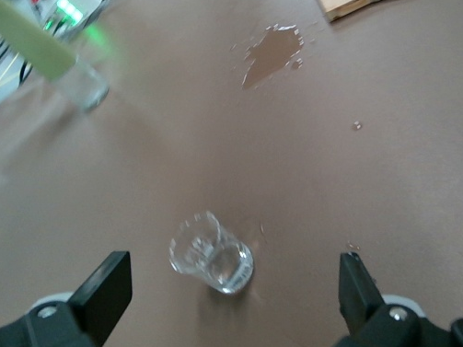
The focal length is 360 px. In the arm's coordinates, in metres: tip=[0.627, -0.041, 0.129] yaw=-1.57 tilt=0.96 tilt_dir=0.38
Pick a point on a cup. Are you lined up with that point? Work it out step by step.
Cup: pixel (205, 251)
Where the gripper would land if lowered straight down: (334, 327)
Offset right in the picture ≈ -0.113 m
Offset up in the picture ≈ 0.077 m
Picture right, in the arm's axes = (cos(yaw), sin(yaw)) = (cos(-1.57), sin(-1.57)) = (0.001, -1.000)
Picture up, in the arm's axes = (-sin(yaw), cos(yaw)) = (1.000, 0.001)
Move = offset right × picture right + offset up × picture up = -0.113 × (0.001, -1.000) + 0.077 × (1.000, 0.001) = (0.077, 0.113) m
Goal = tip + move = (0.627, -0.041) + (0.077, 0.113) = (0.704, 0.072) m
Distance to move = √(0.077² + 0.113²) = 0.137 m
Lined up (within 0.02 m)? 0.137 ≥ 0.02, so no
